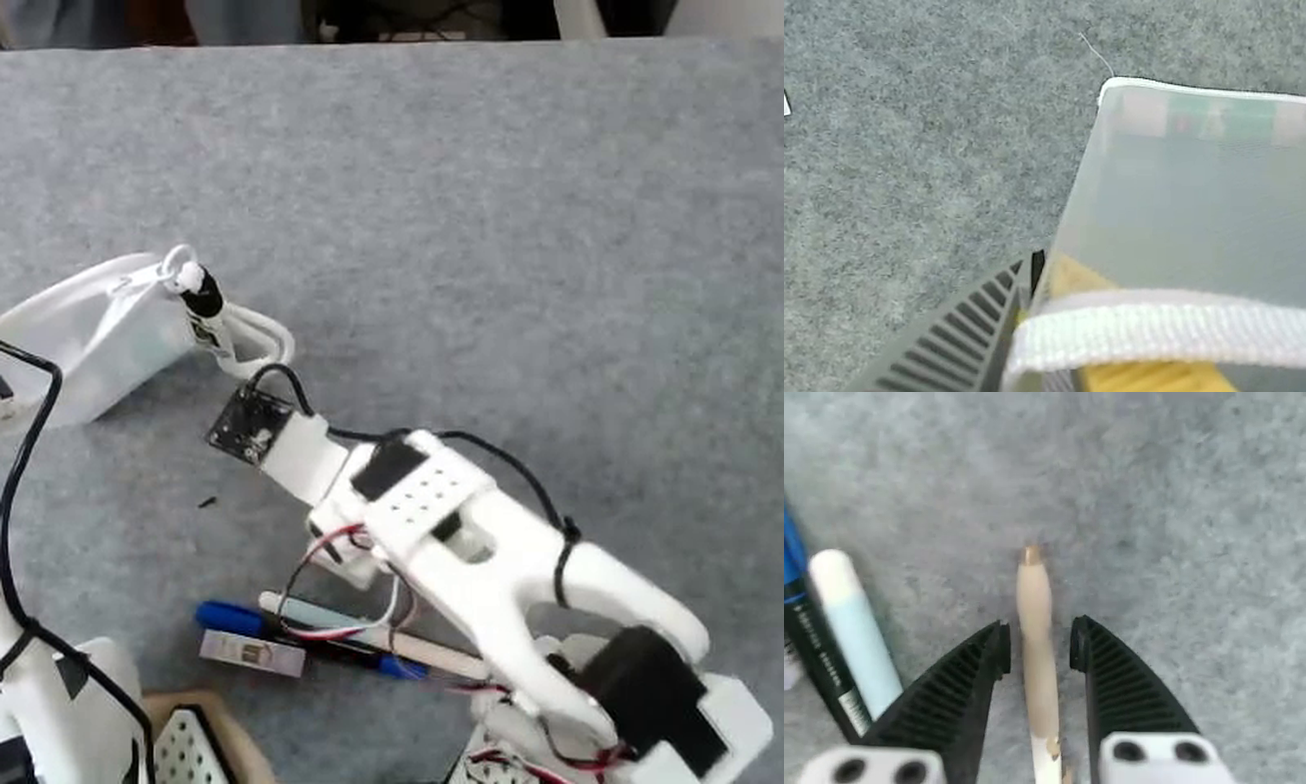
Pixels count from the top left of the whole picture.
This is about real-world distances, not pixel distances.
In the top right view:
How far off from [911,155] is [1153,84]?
0.12 m

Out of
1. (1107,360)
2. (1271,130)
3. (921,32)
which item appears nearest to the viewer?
(1107,360)

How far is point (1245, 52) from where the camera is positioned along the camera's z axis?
0.27 metres

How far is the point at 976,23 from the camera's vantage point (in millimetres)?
260

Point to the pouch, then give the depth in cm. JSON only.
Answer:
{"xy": [1234, 203], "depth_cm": 20.4}

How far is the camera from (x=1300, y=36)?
27.2 cm

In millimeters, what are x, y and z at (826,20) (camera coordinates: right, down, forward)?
(-102, -82, 256)

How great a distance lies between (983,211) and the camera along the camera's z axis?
0.27 meters

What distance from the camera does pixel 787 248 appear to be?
0.27 m

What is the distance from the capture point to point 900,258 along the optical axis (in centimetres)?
27.4

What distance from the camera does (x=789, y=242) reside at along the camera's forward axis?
0.884 ft

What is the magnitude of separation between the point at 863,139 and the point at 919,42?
54 millimetres

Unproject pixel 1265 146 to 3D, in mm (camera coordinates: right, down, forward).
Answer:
(87, -20, 209)

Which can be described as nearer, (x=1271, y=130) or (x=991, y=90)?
(x=1271, y=130)

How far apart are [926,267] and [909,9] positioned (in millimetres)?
125

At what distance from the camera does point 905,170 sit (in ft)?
0.88

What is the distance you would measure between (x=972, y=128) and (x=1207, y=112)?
0.379 ft

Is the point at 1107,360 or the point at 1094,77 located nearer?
the point at 1107,360
